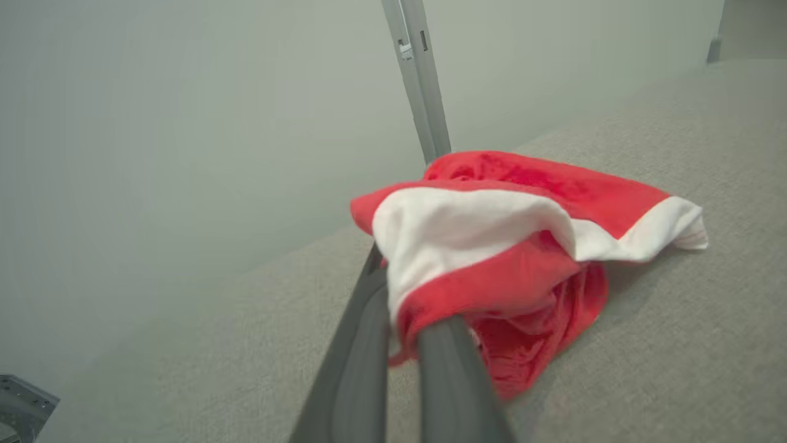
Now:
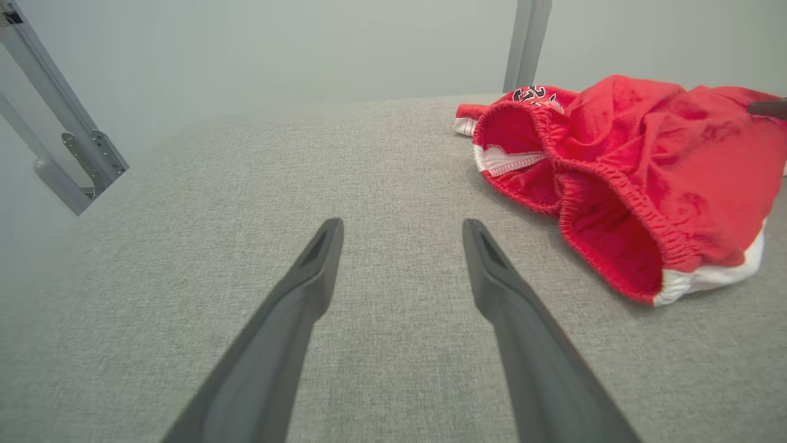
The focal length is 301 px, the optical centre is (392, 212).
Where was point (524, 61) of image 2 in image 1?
[436, 138]
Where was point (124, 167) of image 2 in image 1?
[47, 399]
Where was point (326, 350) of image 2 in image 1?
out of view
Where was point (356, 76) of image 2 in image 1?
[277, 214]
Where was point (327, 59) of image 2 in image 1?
[238, 211]
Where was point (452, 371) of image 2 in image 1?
out of view
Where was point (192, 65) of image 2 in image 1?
[91, 272]
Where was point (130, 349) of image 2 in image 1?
out of view
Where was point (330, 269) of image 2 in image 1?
moved
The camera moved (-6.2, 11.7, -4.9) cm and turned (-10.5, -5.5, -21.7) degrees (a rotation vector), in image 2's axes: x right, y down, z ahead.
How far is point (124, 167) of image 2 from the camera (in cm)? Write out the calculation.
In image 1: (47, 399)
Lens distortion: too large to triangulate
Depth ≈ 72.9 cm
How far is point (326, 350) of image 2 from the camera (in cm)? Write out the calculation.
In image 1: out of view, so can't triangulate
Depth ≈ 15.3 cm
